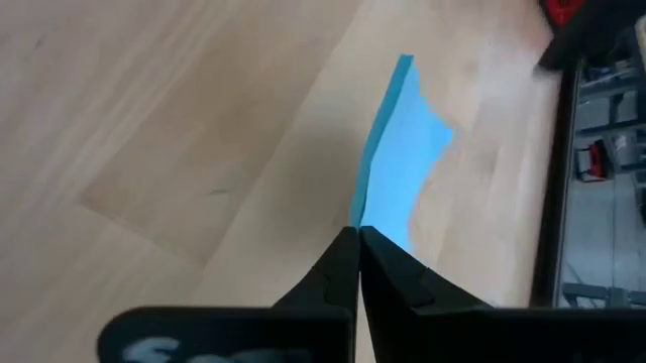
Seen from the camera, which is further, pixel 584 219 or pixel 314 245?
pixel 584 219

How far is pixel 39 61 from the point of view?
0.097 m

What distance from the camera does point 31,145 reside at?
3.72 inches

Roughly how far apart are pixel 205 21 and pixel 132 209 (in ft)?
0.260

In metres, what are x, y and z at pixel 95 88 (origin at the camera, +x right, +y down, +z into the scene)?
(-0.075, -0.031, 0.105)

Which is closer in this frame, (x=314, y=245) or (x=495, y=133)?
(x=314, y=245)

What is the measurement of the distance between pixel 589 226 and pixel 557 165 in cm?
390.2

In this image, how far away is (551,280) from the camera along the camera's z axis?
1.031ft

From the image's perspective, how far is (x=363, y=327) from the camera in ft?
0.561

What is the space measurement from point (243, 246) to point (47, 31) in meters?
0.095

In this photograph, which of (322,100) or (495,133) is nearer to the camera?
(322,100)

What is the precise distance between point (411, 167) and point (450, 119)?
0.110 m

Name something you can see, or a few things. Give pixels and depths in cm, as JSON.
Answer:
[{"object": "light-blue square notepad", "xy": [401, 151], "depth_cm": 14.7}]

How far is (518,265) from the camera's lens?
0.303m

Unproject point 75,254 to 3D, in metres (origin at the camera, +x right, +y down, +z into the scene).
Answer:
(-0.076, 0.022, 0.098)

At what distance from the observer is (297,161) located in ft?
0.505

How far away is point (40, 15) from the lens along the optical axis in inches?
3.87

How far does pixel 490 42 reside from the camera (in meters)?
0.309
